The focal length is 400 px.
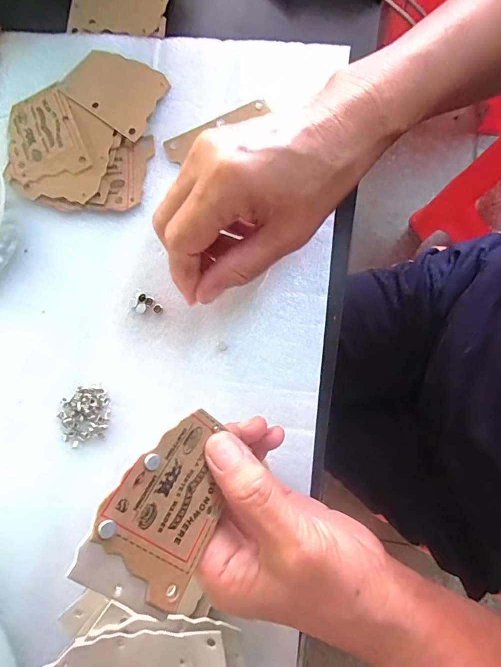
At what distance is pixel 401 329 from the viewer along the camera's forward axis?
1.347 feet

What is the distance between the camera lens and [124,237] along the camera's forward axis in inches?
11.07

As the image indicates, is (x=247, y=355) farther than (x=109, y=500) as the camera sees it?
Yes

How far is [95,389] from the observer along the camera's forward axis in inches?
10.39

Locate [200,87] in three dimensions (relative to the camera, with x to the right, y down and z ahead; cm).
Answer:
(-3.6, -18.1, 29.2)

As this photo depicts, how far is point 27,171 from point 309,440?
0.27 meters

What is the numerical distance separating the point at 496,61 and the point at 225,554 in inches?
11.99

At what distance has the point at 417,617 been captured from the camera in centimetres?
19.1

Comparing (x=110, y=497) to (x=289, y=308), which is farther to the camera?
(x=289, y=308)

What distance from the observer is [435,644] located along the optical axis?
19.0 cm

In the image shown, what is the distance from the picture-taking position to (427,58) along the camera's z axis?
19.8 cm

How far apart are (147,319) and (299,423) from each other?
12.2 cm

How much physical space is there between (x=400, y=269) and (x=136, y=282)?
0.30m

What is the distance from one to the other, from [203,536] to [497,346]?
258 millimetres

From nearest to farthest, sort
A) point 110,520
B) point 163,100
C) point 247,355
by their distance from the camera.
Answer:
point 110,520 < point 247,355 < point 163,100

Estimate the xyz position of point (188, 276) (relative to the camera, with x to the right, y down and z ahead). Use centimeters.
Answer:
(-3.4, -3.1, 21.7)

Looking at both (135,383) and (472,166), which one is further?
(472,166)

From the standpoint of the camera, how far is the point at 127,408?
26.3 cm

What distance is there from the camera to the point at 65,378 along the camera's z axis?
0.27 metres

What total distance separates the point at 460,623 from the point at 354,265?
0.95 meters

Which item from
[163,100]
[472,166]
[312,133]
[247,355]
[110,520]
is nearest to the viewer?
[110,520]

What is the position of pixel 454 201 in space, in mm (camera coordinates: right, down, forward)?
(436, -282, 851)

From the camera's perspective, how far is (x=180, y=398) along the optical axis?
0.26 m
